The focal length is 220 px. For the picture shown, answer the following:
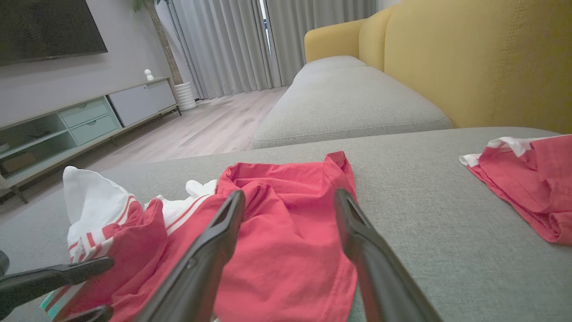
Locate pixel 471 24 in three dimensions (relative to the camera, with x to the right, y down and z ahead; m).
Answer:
(0.418, -0.347, 0.471)

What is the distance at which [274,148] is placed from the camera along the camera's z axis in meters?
0.431

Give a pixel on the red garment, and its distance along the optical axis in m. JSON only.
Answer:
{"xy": [286, 250], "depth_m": 0.170}

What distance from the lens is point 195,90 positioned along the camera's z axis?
12.402ft

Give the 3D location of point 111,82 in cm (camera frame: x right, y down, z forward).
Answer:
(-186.9, -102.8, 228.6)

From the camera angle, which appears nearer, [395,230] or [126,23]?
[395,230]

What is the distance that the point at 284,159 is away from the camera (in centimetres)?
36.6

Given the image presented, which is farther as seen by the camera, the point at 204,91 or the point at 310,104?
the point at 204,91

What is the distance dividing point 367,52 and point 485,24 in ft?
5.106

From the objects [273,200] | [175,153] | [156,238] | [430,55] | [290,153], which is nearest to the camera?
[156,238]

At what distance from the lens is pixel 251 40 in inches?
128.20

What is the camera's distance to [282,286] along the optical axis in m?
0.153

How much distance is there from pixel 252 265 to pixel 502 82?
595 mm

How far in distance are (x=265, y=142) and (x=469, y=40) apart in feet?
1.779

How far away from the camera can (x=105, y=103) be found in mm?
1914

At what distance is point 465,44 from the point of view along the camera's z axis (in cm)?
49.9

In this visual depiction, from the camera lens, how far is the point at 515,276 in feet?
0.492

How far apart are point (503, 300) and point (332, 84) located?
0.923 metres
